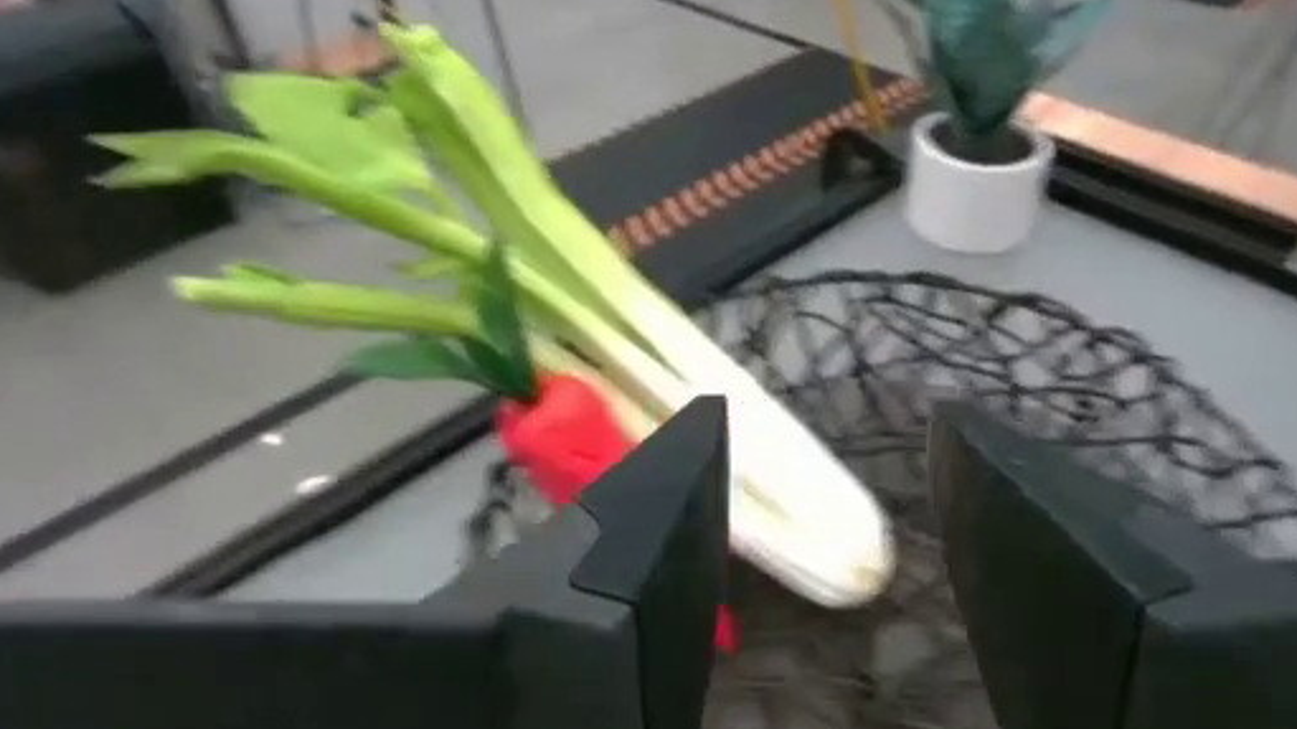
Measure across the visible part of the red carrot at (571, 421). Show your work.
Real size: about 3.8 cm
Edge pixels: (521, 466), (600, 397)
Size in the image = sqrt((600 - 521)^2 + (466 - 397)^2) = 105 px
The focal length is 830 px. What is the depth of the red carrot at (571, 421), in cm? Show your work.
Depth = focal length * real size / size in the image = 830 * 3.8 / 105 = 30.0 cm
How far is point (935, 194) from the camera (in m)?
0.614
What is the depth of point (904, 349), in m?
0.436
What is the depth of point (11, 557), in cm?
158.8
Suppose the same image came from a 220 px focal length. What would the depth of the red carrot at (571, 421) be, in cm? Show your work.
Depth = focal length * real size / size in the image = 220 * 3.8 / 105 = 8.0 cm
